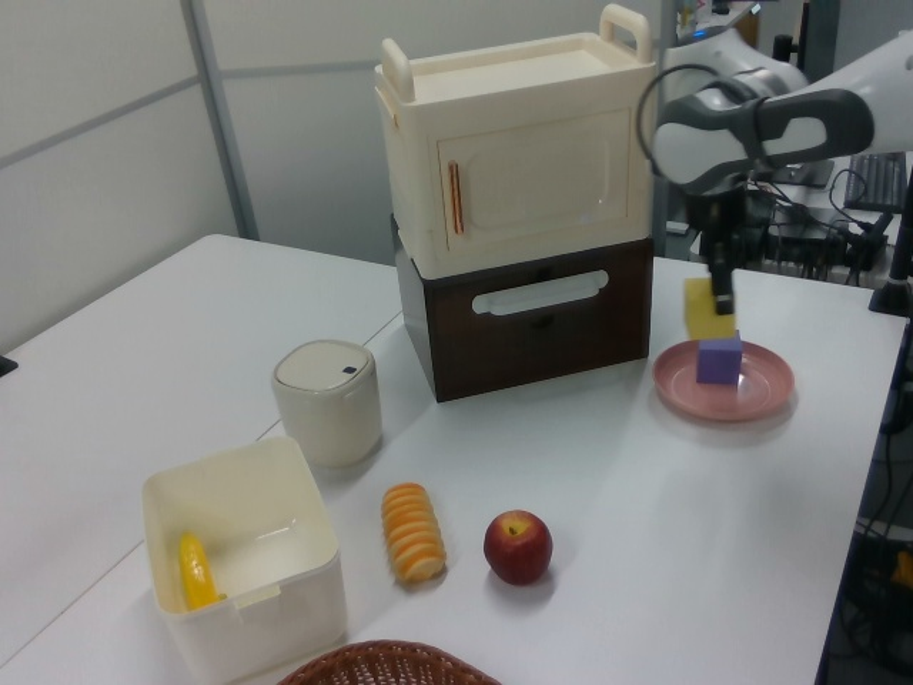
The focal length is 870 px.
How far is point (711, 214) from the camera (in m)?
1.066
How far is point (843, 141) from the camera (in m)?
0.757
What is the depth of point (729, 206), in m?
1.057
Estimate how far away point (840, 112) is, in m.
0.745
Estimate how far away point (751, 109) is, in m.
0.818
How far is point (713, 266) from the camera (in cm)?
107.1
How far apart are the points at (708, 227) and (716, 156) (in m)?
0.217
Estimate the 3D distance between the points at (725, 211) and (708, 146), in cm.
20.6
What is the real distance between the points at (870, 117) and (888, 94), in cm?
2.2
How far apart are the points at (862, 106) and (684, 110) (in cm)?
19.4
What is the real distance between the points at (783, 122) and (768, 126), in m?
0.017
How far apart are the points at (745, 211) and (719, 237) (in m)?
0.044
